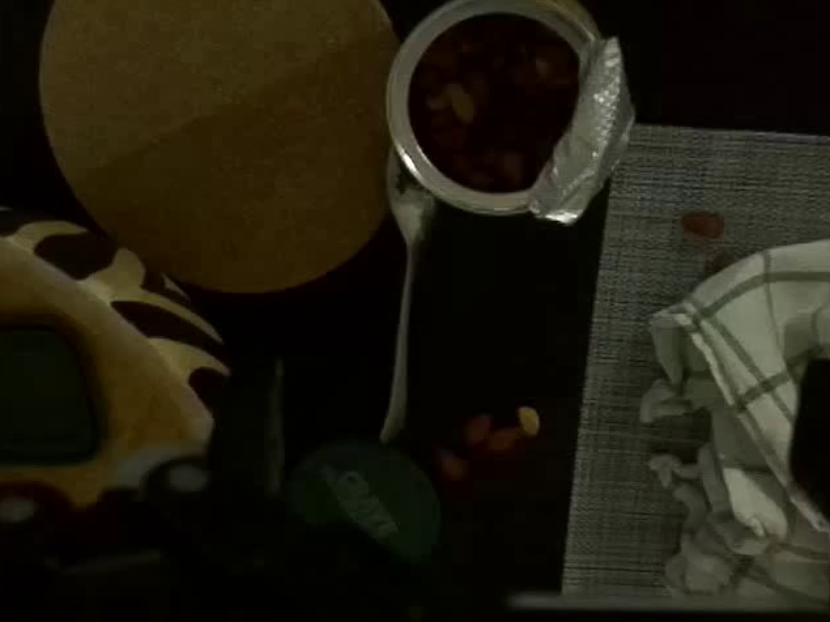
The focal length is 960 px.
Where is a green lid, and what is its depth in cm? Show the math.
Location: (366, 497)
Endpoints: (297, 463), (441, 522)
Apparent size = √((441 - 297)² + (522 - 463)²) = 156 px
Real size ≈ 8.3 cm
Distance = focal length × real size / apparent size = 960 × 8.3 / 156 = 51.1 cm
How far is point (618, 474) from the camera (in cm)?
47.9
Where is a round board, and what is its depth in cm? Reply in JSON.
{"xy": [216, 94], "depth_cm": 44.3}
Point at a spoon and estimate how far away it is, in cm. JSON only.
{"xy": [404, 323], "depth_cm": 46.8}
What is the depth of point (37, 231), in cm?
34.9
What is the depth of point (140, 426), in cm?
52.4
